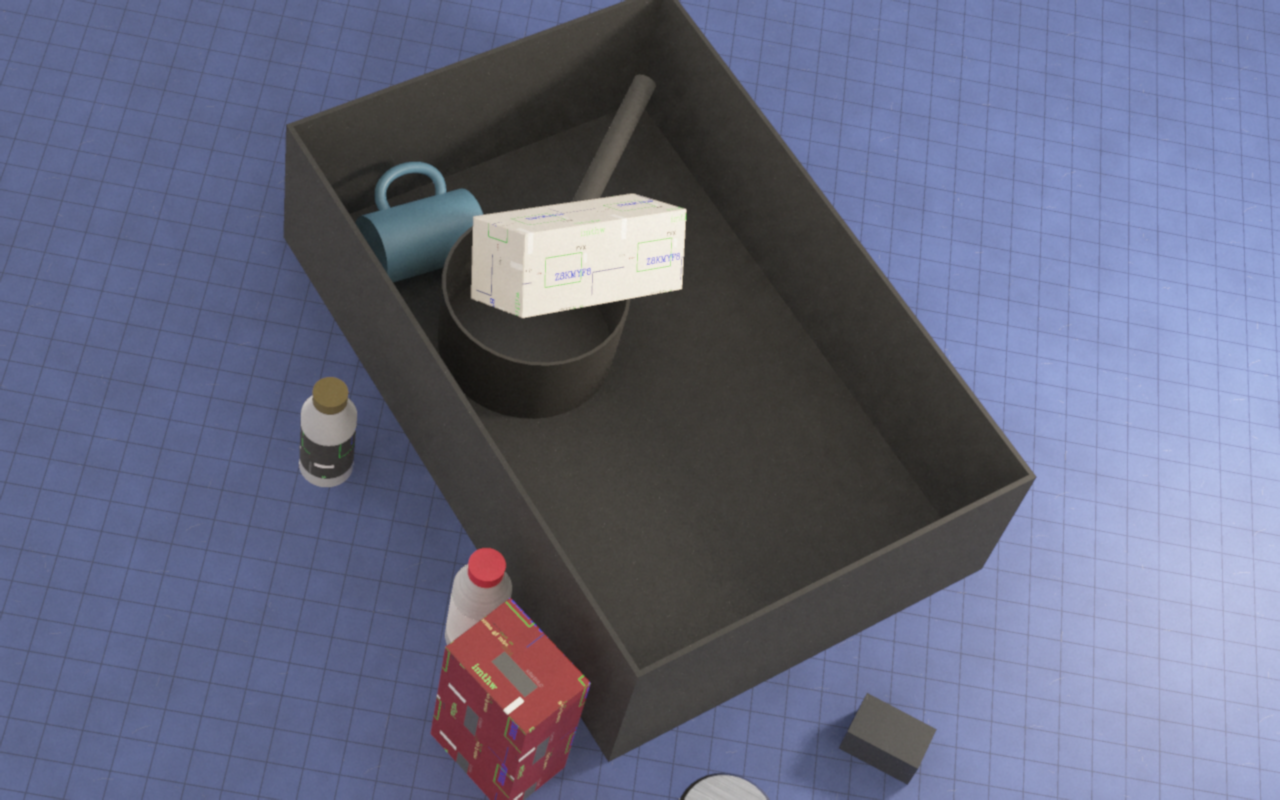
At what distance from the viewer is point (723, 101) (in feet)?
6.940

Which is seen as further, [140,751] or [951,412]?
[951,412]

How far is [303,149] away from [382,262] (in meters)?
0.140

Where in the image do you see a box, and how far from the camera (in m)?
(507,704), 1.720 m

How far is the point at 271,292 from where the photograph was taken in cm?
208.9

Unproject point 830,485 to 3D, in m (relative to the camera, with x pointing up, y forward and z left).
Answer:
(-0.078, 2.064, -0.175)

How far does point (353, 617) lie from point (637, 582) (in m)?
0.251

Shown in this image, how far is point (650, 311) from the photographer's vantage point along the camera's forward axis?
213.6cm

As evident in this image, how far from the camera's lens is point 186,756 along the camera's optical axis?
6.036 ft

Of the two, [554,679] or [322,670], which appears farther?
[322,670]

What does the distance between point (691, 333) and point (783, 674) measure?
1.166 ft

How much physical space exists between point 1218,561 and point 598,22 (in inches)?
30.14

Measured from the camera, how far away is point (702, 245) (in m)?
2.186

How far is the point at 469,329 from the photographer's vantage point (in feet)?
6.860

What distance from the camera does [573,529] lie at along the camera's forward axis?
2000 millimetres

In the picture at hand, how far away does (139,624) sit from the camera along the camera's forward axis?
1895 mm

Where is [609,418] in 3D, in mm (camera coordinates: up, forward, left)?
(-17, 2067, 28)
